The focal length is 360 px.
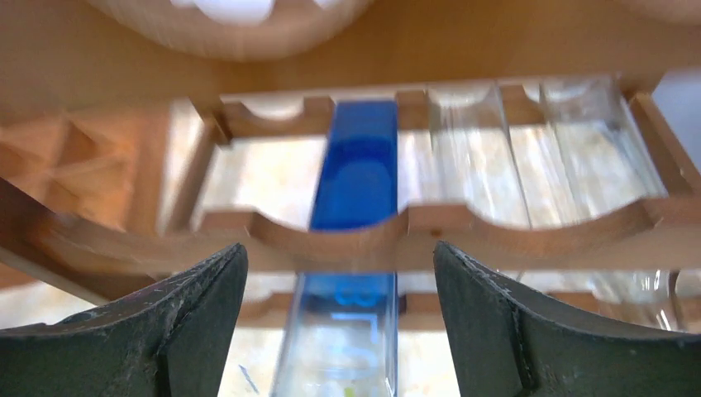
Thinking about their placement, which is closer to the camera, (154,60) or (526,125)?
(154,60)

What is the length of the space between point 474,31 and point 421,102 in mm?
95

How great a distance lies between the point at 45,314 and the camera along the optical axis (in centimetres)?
31.3

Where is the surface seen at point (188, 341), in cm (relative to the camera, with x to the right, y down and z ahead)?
(-4.2, 3.7, 9.3)

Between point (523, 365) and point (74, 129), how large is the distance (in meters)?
0.49

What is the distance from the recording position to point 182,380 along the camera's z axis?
89 millimetres

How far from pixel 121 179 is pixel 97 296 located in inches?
7.64

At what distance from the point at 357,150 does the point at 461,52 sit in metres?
0.12

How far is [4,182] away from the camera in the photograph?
170 mm

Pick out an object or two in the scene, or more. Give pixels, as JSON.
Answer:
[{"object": "blue label", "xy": [355, 190]}]

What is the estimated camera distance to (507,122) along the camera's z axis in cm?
36.6

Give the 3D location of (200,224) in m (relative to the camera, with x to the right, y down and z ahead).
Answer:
(-0.068, 0.011, 0.162)

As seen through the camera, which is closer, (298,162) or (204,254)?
(204,254)

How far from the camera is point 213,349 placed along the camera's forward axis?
0.11 metres

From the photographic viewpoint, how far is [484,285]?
9.7 centimetres

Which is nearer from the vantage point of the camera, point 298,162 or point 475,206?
point 475,206

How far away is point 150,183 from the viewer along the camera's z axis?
35.7 cm

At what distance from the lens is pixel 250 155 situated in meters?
0.39
